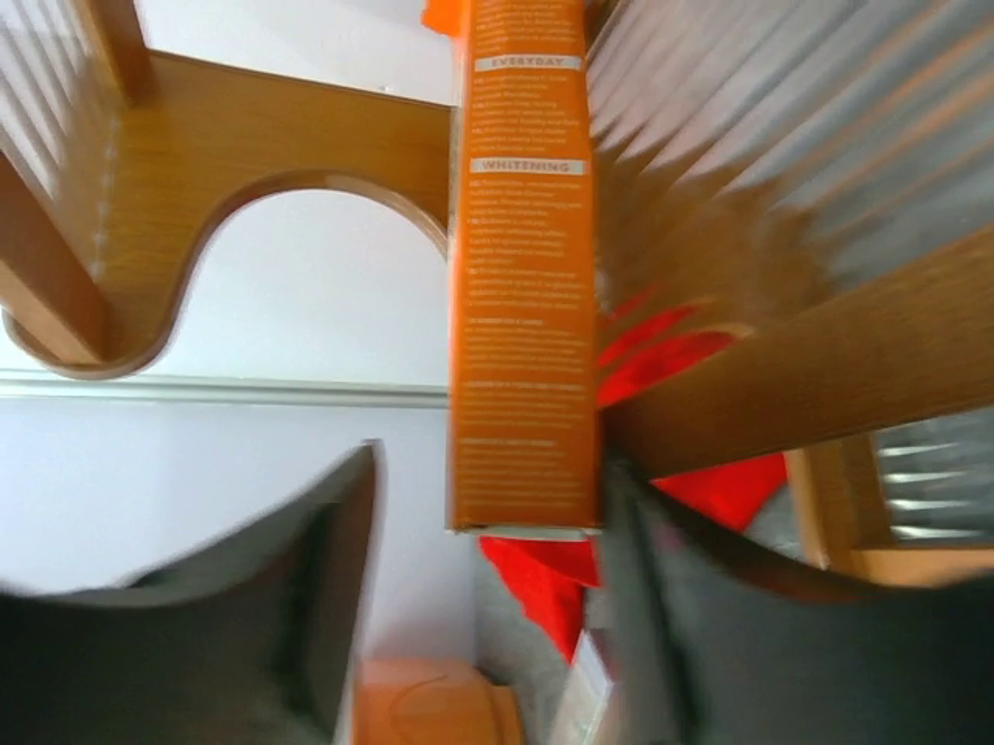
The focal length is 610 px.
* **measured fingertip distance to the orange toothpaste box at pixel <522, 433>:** 2.3 centimetres.
